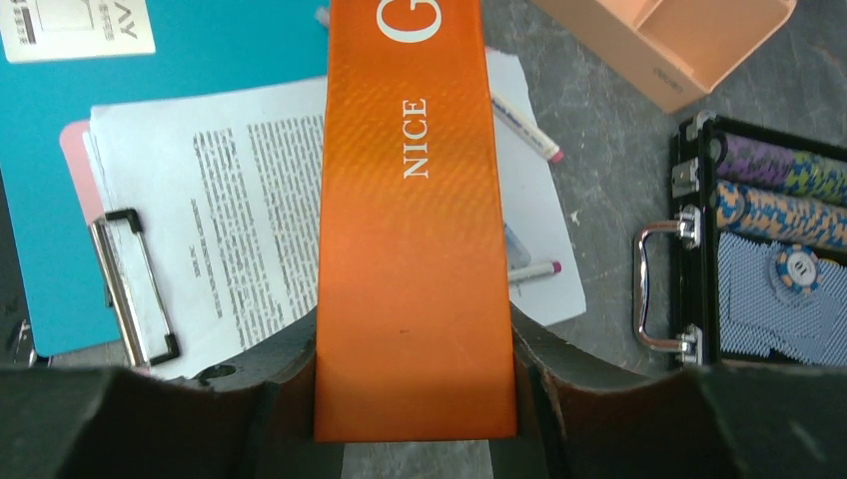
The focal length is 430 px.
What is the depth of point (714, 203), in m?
0.340
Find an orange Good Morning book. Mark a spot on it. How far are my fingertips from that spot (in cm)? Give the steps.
Where the fingertips would meet: at (416, 289), depth ~ 15.0 cm
Orange Good Morning book: at (416, 363), depth ~ 8.8 cm
Ahead = object depth - fingertip depth = 8.8 - 15.0 = -6.2 cm
Right of the fingertips ~ 0.0 cm
Down from the fingertips ~ 0.8 cm
Total distance = sqrt(ahead**2 + right**2 + down**2) = sqrt((-6.2)**2 + 0.0**2 + 0.8**2) = 6.3 cm
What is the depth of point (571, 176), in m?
0.360
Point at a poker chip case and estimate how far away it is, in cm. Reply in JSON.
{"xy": [704, 207], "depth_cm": 34.0}
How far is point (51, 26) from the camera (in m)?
0.265
